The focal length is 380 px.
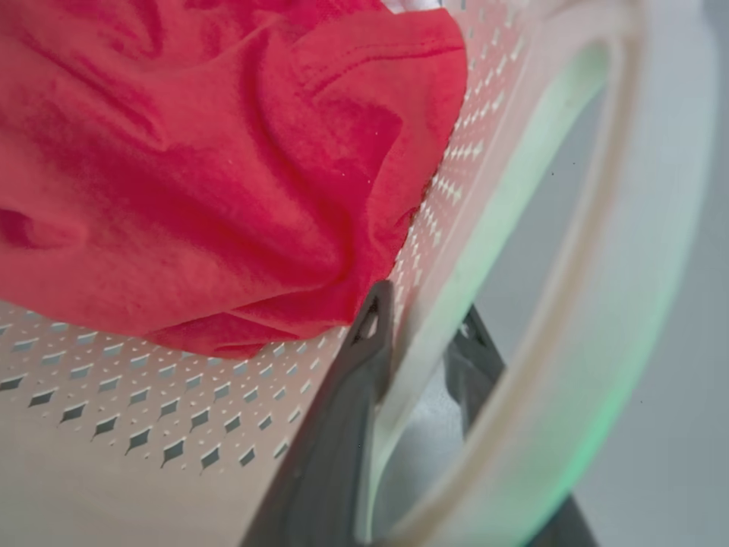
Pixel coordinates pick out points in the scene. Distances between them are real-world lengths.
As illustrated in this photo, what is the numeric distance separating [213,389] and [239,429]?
26mm

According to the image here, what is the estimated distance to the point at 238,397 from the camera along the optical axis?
18.1 cm

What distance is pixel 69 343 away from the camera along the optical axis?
0.590ft

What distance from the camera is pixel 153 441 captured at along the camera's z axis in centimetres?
16.6

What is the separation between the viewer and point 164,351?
0.192 meters

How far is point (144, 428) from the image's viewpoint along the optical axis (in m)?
0.169

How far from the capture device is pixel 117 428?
0.167 m

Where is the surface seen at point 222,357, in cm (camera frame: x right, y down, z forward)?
(-6.8, 4.0, 19.3)

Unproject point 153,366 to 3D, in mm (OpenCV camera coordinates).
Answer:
(-97, 43, 186)

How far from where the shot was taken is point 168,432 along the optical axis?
0.557ft

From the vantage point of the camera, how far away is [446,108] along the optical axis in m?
0.168
